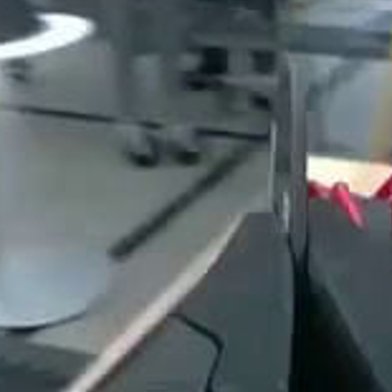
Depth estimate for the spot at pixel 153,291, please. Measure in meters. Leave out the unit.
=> 1.99
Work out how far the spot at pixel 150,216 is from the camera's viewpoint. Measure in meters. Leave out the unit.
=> 2.38
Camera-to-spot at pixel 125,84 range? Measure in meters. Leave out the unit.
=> 2.70
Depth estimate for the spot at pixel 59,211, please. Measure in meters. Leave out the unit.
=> 2.46
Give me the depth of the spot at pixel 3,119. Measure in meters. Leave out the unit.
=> 3.28
